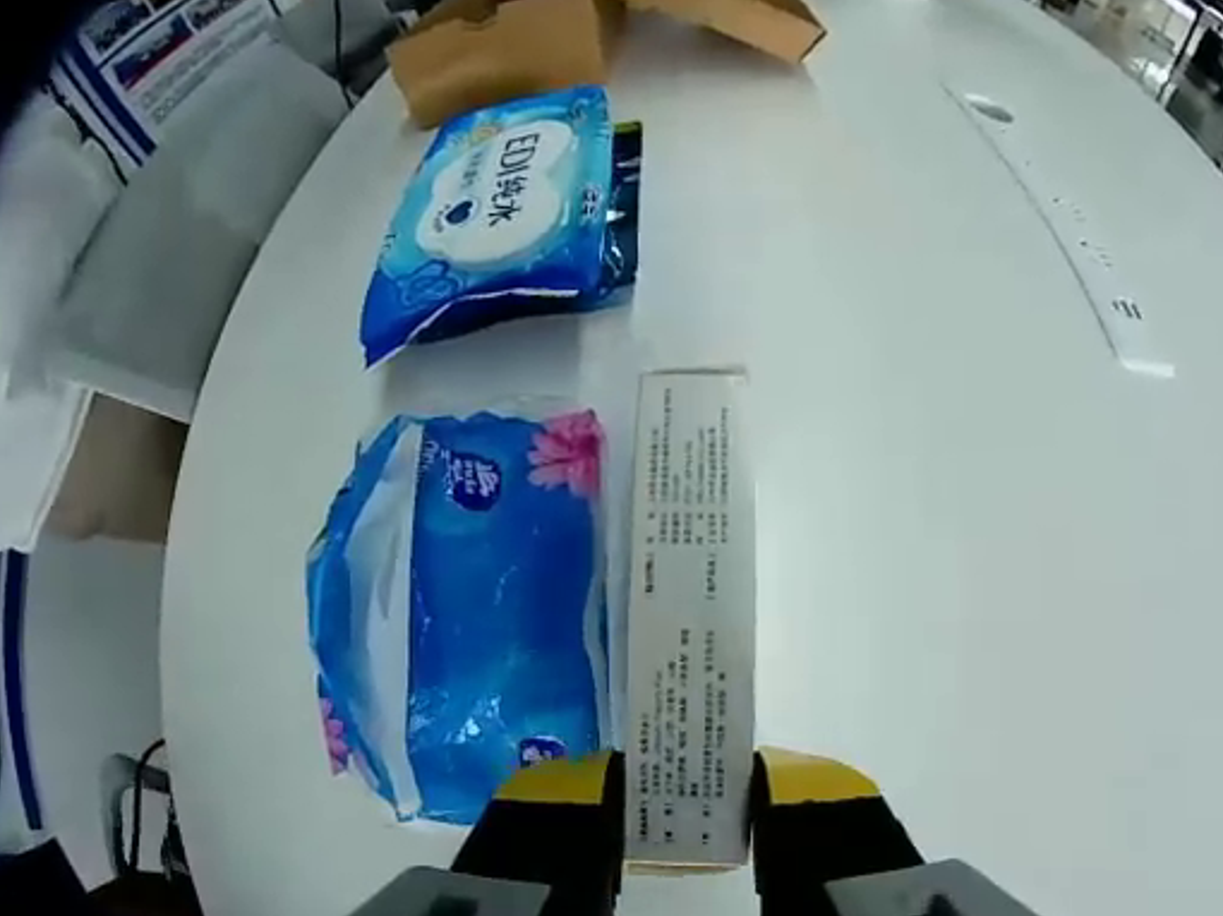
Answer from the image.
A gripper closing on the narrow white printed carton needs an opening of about 2.5 centimetres.
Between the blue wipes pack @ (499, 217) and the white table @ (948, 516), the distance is 21.9 centimetres.
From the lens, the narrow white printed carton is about 10.3 centimetres away.
